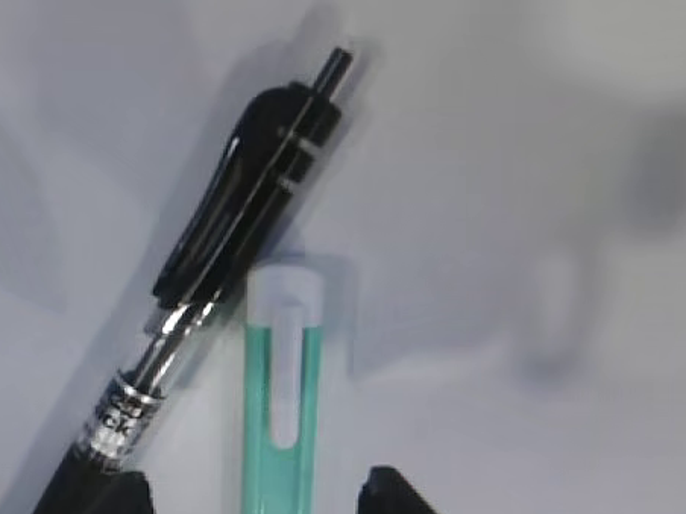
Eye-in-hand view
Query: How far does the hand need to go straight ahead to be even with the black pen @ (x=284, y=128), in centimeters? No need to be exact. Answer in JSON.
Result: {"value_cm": 4}
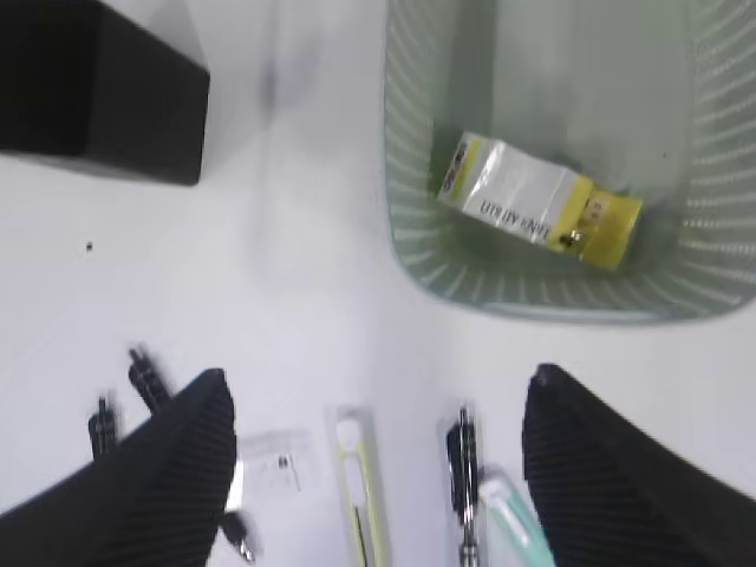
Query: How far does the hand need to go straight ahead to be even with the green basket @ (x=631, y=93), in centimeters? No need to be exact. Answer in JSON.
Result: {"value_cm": 21}
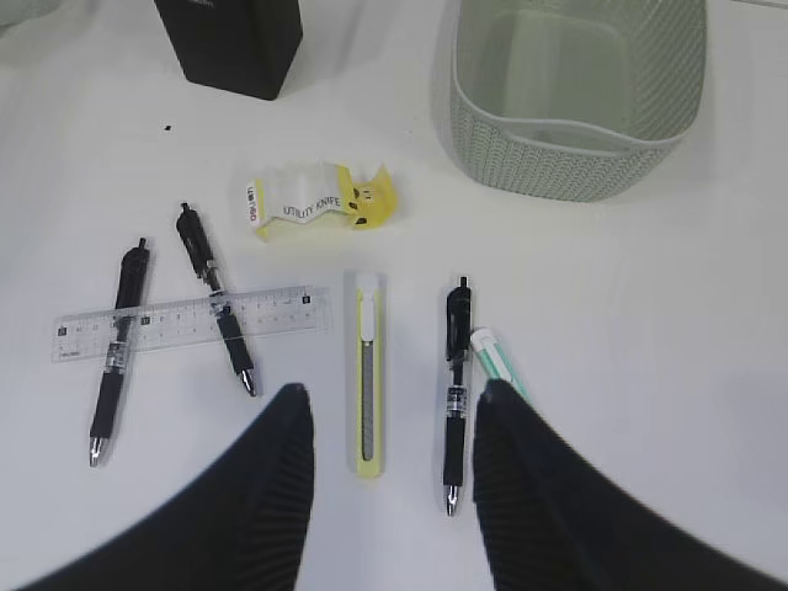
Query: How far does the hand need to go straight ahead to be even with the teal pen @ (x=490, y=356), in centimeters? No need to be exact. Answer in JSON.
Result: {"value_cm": 22}
